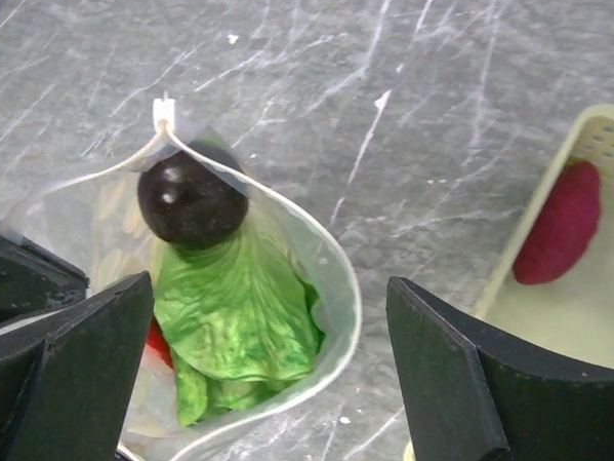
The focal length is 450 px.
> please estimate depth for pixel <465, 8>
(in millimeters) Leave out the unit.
434
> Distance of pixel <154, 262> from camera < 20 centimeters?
no
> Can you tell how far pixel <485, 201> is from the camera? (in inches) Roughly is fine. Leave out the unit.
16
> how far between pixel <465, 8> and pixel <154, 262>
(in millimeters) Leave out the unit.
375
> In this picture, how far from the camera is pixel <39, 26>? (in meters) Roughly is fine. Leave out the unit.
0.53
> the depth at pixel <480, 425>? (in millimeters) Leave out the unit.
78
